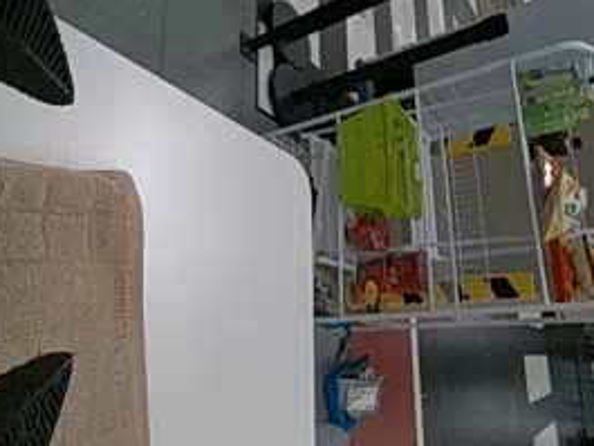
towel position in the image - (5, 310)
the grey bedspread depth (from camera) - Not in the image.
